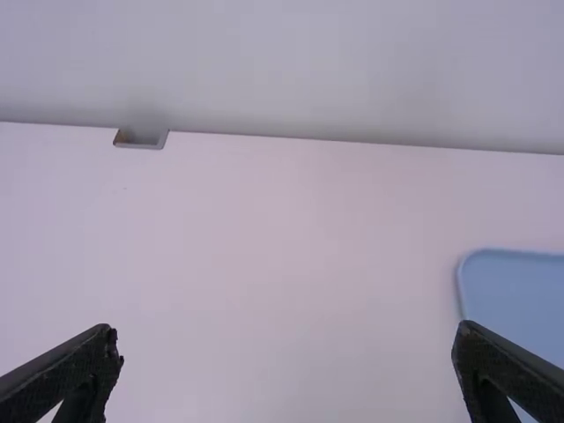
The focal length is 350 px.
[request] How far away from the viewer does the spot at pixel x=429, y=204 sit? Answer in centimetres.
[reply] 37.8
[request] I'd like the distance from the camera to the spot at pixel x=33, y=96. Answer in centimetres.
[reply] 43.5
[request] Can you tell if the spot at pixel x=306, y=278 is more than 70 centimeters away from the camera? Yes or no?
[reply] no
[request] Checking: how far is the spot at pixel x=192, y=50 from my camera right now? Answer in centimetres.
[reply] 36.5
